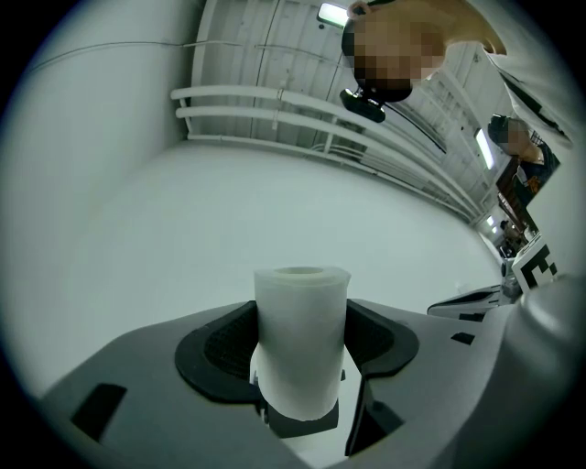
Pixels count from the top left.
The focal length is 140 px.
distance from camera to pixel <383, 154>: 119.4 cm
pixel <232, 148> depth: 102.3 cm
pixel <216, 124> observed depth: 112.3 cm
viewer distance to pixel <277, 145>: 105.3 cm
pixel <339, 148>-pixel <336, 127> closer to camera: Pixel <336, 127>
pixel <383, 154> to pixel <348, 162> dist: 44.9 cm
